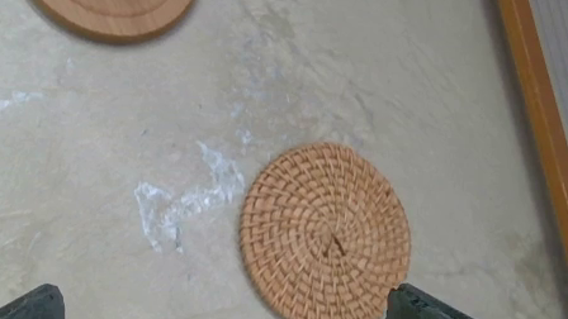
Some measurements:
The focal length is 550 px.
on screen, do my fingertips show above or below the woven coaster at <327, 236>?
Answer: The fingertips appear below the woven coaster at <327, 236> in the photo.
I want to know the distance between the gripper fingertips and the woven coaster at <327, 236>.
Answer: Distance is 14.4 cm.
